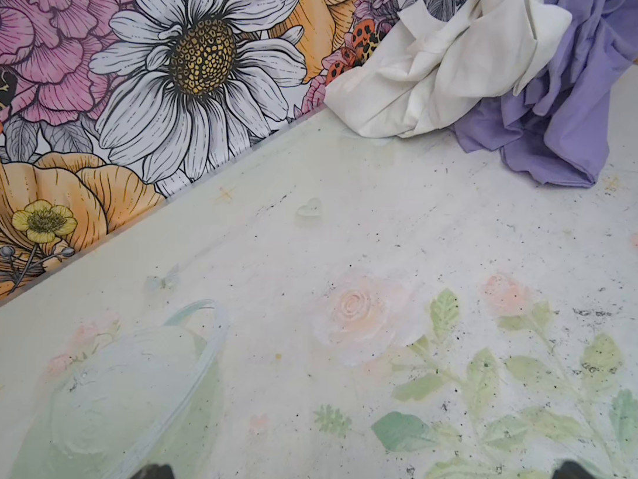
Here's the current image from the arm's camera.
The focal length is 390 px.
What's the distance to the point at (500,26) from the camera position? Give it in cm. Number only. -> 45.2
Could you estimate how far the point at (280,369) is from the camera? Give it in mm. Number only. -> 378
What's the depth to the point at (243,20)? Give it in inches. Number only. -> 22.9
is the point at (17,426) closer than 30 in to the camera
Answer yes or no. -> Yes
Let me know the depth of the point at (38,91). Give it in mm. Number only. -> 494
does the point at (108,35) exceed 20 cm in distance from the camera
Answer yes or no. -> Yes
